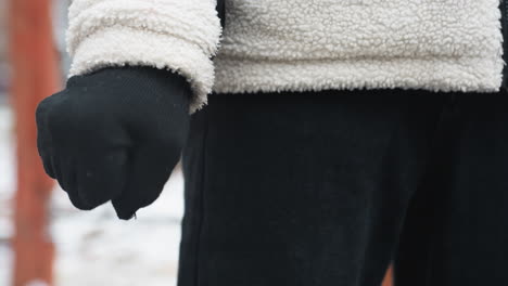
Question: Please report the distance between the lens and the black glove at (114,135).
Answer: I'd say 61.0 centimetres.

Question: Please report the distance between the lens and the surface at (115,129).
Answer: I'd say 61.1 centimetres.

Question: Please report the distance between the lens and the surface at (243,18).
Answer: I'd say 75.4 centimetres.

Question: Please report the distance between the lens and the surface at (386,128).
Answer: I'd say 76.7 centimetres.

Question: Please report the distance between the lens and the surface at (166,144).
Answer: I'd say 62.6 centimetres.

